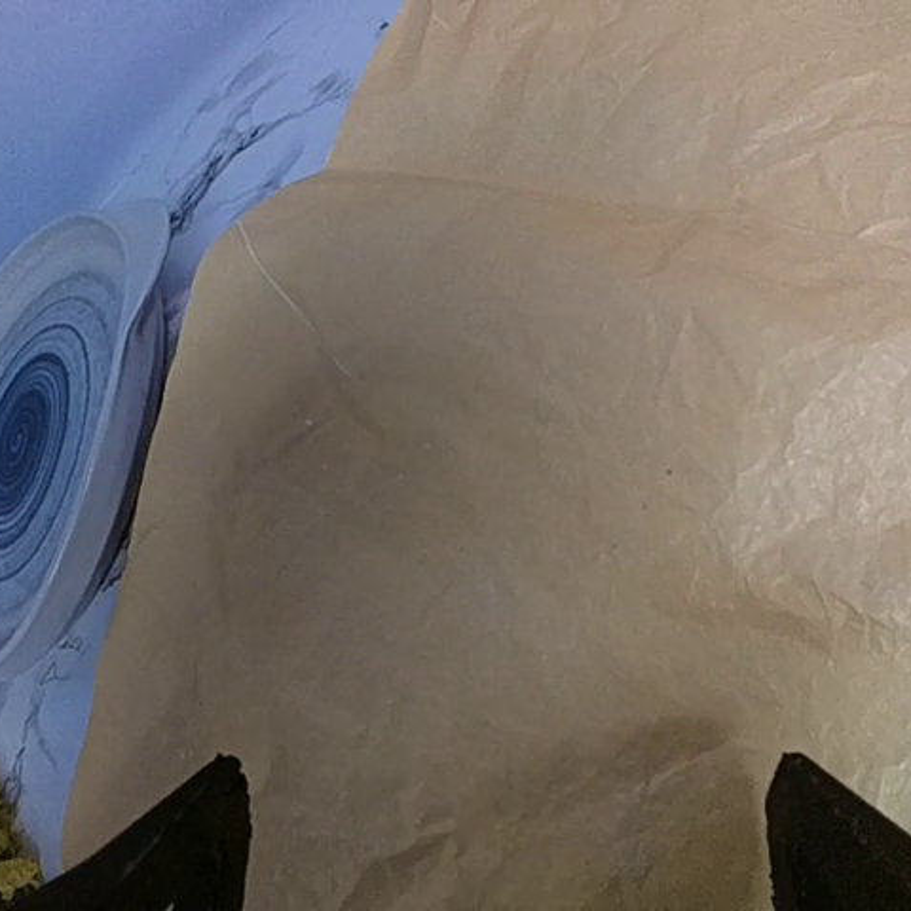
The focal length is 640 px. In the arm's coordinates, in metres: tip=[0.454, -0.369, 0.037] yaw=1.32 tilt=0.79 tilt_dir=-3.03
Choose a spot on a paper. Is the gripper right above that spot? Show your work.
Paper: at (621, 450)
Going straight down, the gripper lands at: (547, 776)
Gap right in the picture ≈ 0.017 m
Gap up in the picture ≈ 0.063 m
Picture right, in the arm's axes = (cos(yaw), sin(yaw)) = (cos(1.32), sin(1.32)) = (0.248, 0.969)
Picture up, in the arm's axes = (-sin(yaw), cos(yaw)) = (-0.969, 0.248)
Move = gap right * picture right + gap up * picture up = 0.017 * (0.248, 0.969) + 0.063 * (-0.969, 0.248) = (-0.057, 0.032) m
Goal = tip + move = (0.454, -0.369) + (-0.057, 0.032) = (0.397, -0.337) m
Distance to move = sqrt((-0.057)^2 + 0.032^2) = 0.065 m
Lined up (within 0.02 m)? 0.065 >= 0.02, so no
